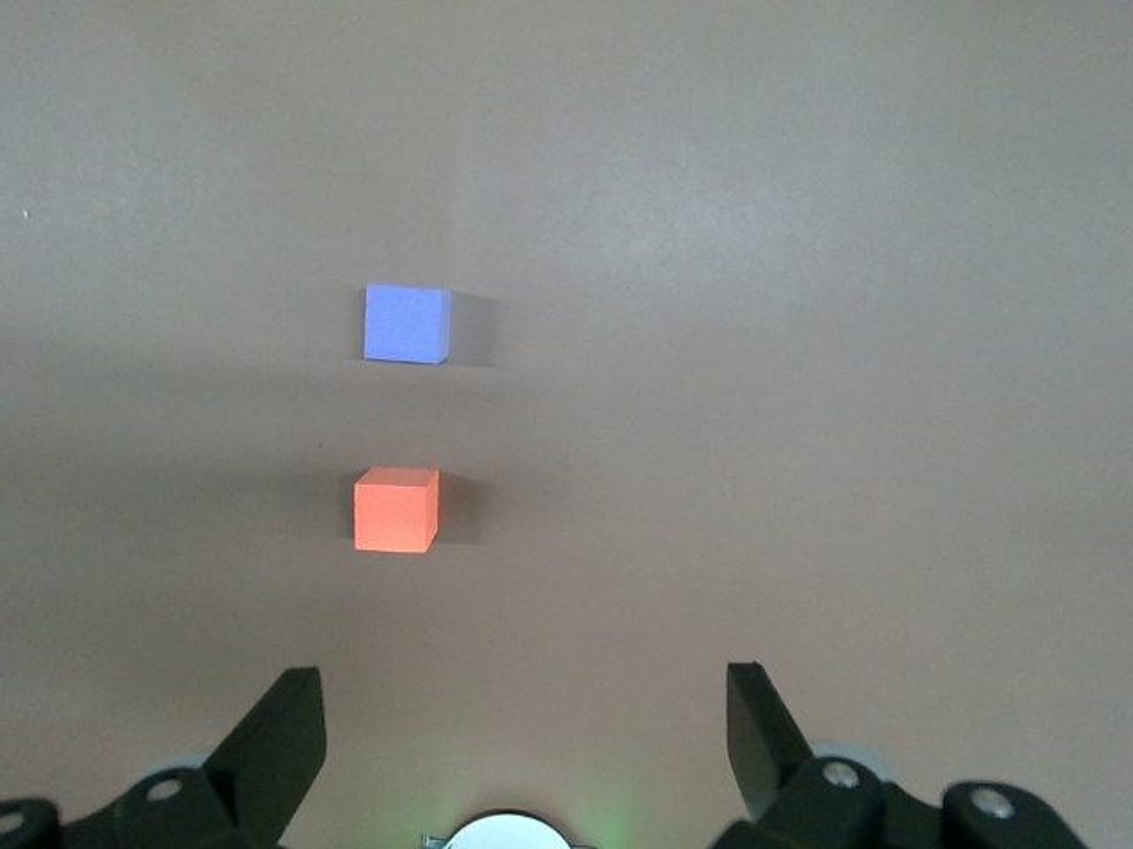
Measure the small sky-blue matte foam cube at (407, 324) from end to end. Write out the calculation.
Physical span ≈ 6.7 cm
Endpoints: (364, 321), (449, 327)
Span in pixels = √((449 - 364)² + (327 - 321)²) = 85 px
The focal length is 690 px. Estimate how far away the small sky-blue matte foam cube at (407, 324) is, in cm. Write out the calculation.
Distance = focal length × physical span / span in pixels = 690 × 6.7 / 85 = 54.4 cm
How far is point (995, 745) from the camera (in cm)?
70.2
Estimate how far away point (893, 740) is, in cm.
70.0
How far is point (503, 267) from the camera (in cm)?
60.1
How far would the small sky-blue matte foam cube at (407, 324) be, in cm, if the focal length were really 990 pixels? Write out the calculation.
Distance = focal length × physical span / span in pixels = 990 × 6.7 / 85 = 78.0 cm
